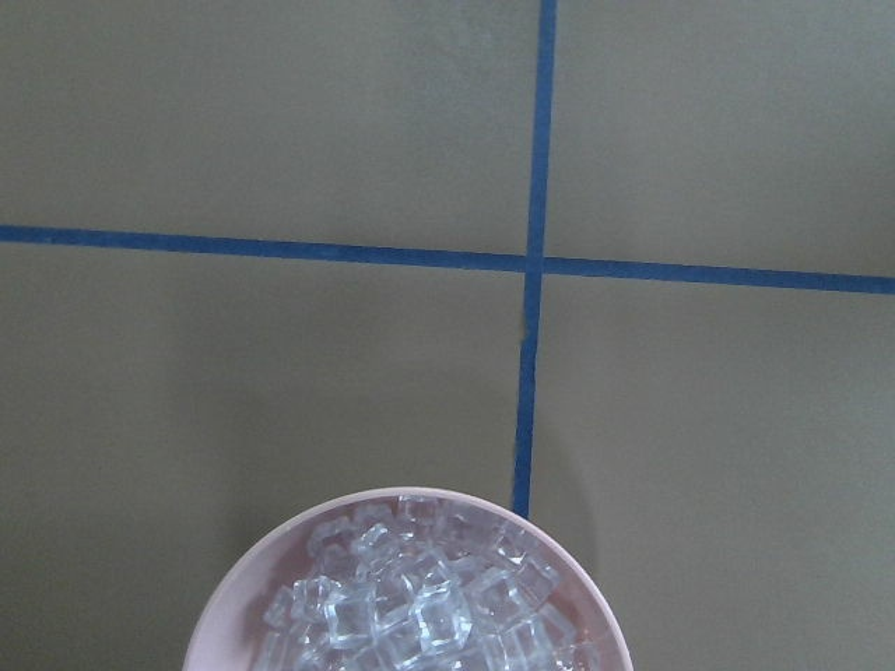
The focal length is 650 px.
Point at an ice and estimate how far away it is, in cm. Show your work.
Pixel: (277, 611)
Edge pixels: (271, 625), (292, 590)
Span in pixels = √((292 − 271)² + (625 − 590)²) = 41 px
Actual span ≈ 2.1 cm
Distance from the camera = focal length × actual span ÷ span in pixels = 650 × 2.1 ÷ 41 = 33.3 cm
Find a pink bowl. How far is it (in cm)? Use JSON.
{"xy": [228, 635], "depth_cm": 31.5}
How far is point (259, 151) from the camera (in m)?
0.390
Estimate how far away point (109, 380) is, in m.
0.386
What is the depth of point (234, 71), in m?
0.391
